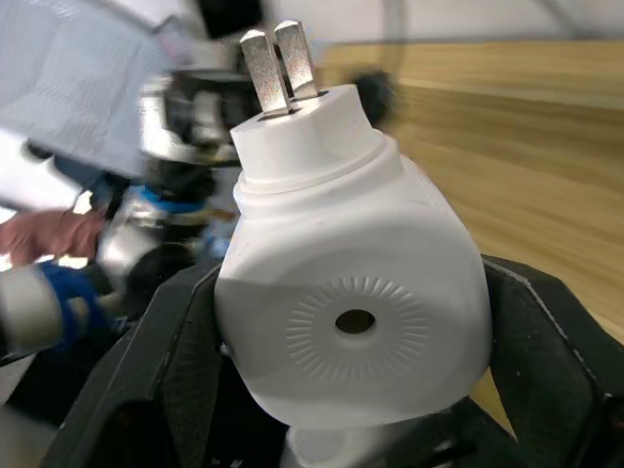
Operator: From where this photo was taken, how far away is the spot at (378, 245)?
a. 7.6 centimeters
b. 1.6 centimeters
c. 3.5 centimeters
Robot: a
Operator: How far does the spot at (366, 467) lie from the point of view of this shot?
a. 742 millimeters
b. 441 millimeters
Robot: b
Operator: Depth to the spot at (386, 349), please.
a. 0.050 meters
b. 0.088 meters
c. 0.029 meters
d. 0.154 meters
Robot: b
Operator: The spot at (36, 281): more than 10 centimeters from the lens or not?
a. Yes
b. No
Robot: a
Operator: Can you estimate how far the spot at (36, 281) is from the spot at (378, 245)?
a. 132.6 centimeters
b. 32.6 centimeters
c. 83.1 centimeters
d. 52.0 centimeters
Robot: b
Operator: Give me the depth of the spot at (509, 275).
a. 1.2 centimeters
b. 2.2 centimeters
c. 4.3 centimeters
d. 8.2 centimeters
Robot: d
